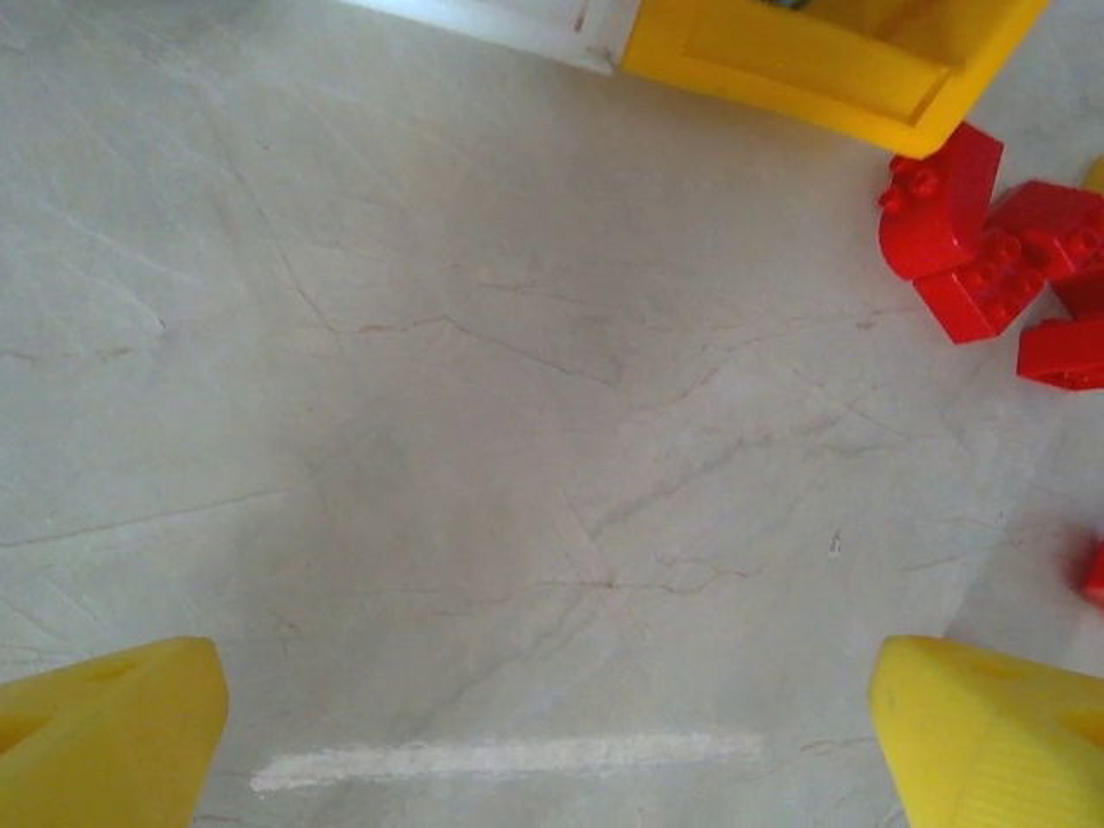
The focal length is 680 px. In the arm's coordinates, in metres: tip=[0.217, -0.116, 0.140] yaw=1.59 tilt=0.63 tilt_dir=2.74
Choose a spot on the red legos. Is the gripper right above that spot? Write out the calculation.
Red legos: at (984, 259)
Where the gripper would land: (431, 572)
Error right in the picture ≈ 0.199 m
Error up in the picture ≈ 0.110 m
Picture right, in the arm's axes = (cos(yaw), sin(yaw)) = (cos(1.59), sin(1.59)) = (-0.019, 1.000)
Picture up, in the arm's axes = (-sin(yaw), cos(yaw)) = (-1.000, -0.019)
Move = error right × picture right + error up × picture up = 0.199 × (-0.019, 1.000) + 0.110 × (-1.000, -0.019) = (-0.114, 0.197) m
Goal = tip + move = (0.217, -0.116) + (-0.114, 0.197) = (0.103, 0.081) m
Length of the move = √((-0.114)² + 0.197²) = 0.228 m
Lined up (within 0.02 m)? 0.228 ≥ 0.02, so no
